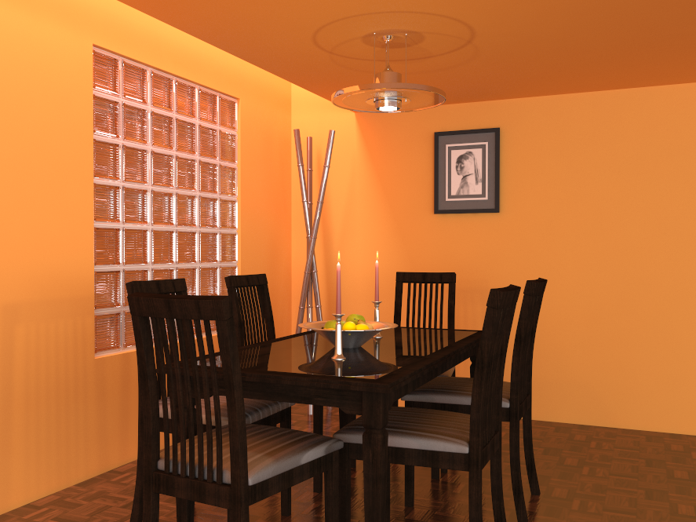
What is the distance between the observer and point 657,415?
3483 mm

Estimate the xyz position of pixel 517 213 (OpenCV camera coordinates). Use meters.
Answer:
(0.91, -0.25, 3.74)

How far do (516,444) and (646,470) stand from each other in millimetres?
894

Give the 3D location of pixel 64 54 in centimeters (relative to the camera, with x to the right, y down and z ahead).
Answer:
(-106, -77, 260)

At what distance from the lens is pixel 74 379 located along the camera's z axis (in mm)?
2653

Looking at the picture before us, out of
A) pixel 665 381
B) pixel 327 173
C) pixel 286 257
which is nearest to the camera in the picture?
pixel 665 381

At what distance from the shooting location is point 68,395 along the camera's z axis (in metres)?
2.62

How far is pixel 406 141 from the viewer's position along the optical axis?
398 centimetres

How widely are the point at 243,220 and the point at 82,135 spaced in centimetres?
121

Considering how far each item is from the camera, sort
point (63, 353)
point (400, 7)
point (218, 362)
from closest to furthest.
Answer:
point (218, 362) → point (400, 7) → point (63, 353)

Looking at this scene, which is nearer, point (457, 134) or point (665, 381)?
point (665, 381)

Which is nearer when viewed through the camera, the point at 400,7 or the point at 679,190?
the point at 400,7

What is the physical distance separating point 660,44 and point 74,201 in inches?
93.2

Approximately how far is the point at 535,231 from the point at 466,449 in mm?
2128

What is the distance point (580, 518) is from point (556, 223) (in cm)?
172

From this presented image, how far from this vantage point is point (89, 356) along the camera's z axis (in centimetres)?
272

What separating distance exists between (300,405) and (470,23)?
2.40 metres

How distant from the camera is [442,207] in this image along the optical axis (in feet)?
12.7

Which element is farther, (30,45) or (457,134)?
(457,134)

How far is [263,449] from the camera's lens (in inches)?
66.0

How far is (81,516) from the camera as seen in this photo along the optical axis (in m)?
2.34

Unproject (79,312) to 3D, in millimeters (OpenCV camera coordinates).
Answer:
(-1038, 200, 2674)

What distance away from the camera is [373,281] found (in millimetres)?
4070
